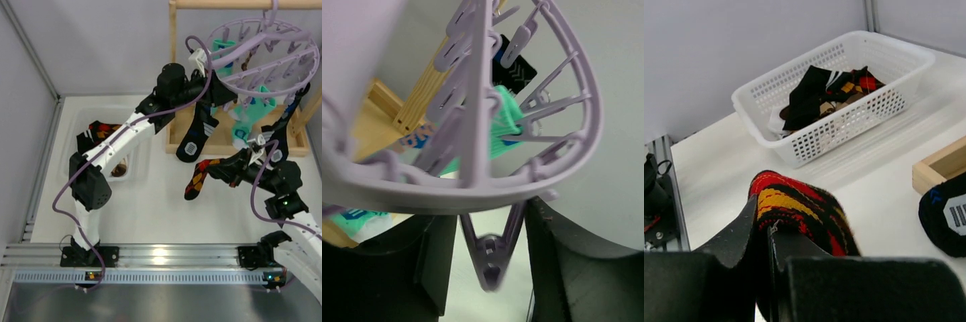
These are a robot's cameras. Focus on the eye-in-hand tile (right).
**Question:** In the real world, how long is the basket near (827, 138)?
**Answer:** 13.9 inches

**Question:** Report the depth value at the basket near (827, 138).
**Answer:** 19.9 inches

